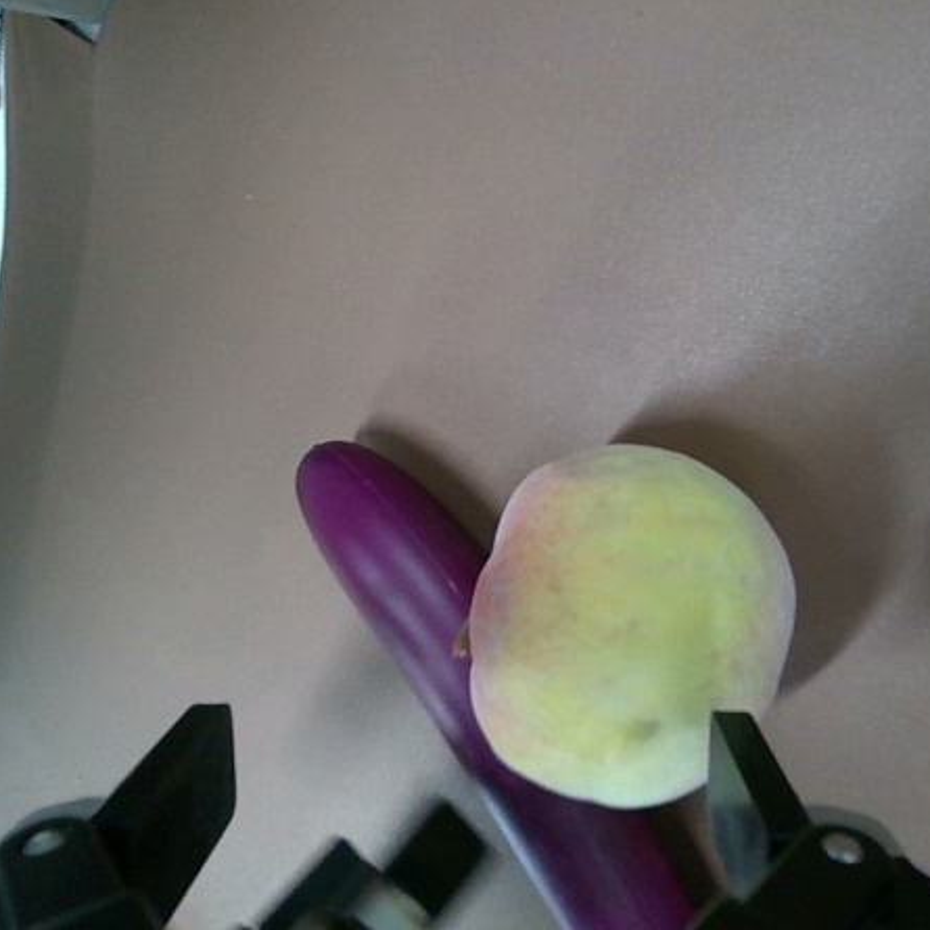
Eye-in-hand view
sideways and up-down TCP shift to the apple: 3 cm to the right, 3 cm up
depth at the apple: 16 cm
